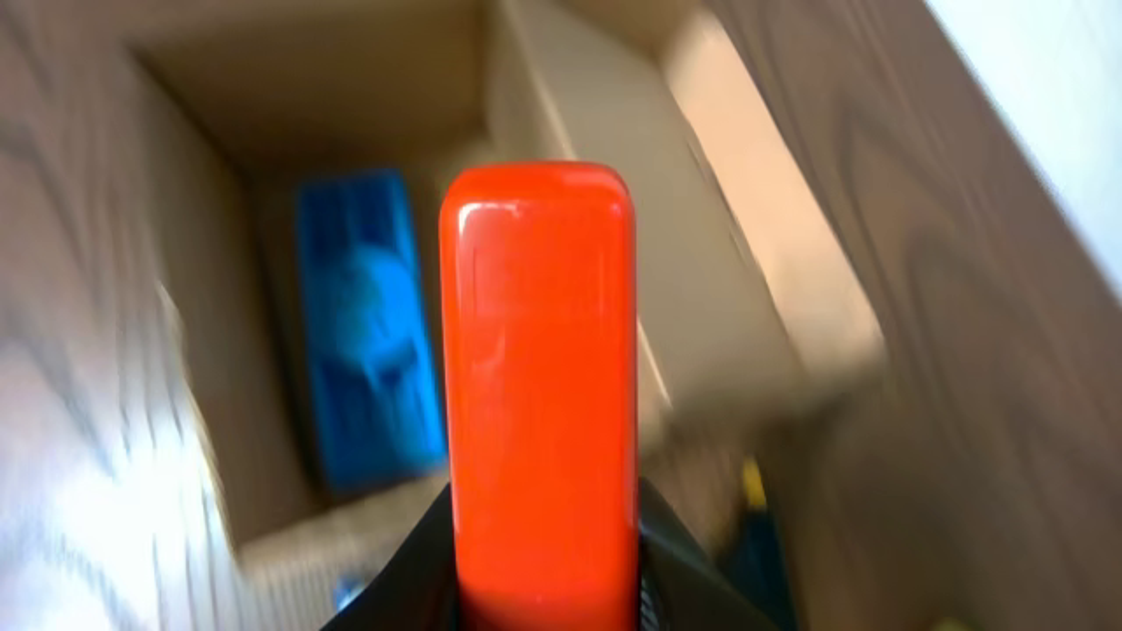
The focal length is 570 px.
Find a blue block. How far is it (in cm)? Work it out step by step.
Pixel: (376, 402)
Edge pixels: (341, 179), (387, 481)
Apparent size = √((387 − 341)² + (481 − 179)²) = 305 px
Real size ≈ 14.5 cm
Depth = focal length × real size / apparent size = 570 × 14.5 / 305 = 27.1 cm
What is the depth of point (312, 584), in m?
0.247
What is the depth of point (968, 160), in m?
0.352
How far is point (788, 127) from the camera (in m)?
0.344
